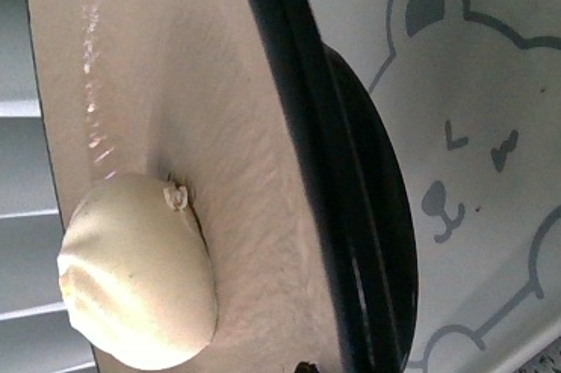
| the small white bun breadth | 0.040m |
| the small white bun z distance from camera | 0.156m |
